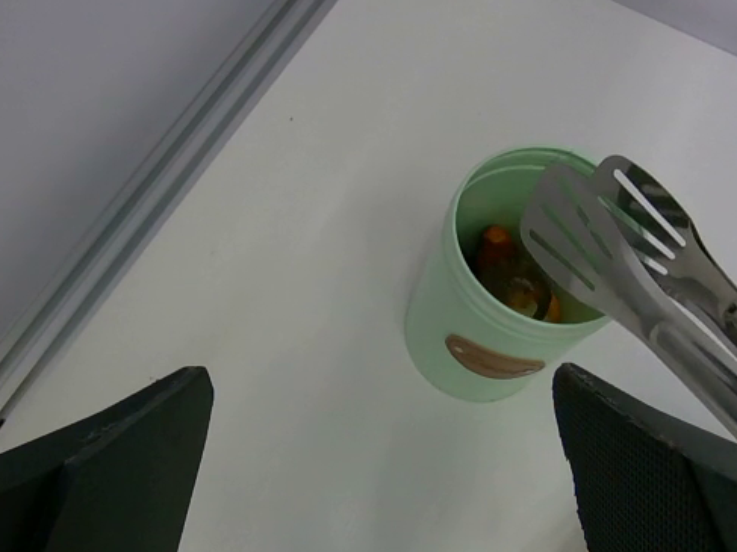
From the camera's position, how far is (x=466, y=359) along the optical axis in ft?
1.138

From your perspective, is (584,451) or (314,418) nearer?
(584,451)

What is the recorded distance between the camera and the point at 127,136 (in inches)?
18.69

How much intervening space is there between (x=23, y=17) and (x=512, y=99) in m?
0.381

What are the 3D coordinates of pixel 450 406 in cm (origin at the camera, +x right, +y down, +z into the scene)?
(5.8, 9.2, 41.3)

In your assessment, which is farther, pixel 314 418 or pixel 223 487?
pixel 314 418

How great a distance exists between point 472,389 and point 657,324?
0.183 m

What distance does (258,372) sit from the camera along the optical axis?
1.351 feet

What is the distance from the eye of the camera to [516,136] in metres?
0.521

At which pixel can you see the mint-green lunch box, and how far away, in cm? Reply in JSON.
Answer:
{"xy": [485, 336], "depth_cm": 31.2}

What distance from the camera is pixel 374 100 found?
52.3 cm

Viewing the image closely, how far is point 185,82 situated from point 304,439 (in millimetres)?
322

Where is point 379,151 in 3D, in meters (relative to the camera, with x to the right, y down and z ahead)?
(0.009, -0.104, 0.501)

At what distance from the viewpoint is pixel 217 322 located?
425 mm

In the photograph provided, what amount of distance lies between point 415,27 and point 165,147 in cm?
25.6

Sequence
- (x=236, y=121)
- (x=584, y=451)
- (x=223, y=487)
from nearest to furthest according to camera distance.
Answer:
1. (x=584, y=451)
2. (x=223, y=487)
3. (x=236, y=121)

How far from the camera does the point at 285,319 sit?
430 mm

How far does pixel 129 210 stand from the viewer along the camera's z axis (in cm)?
48.2
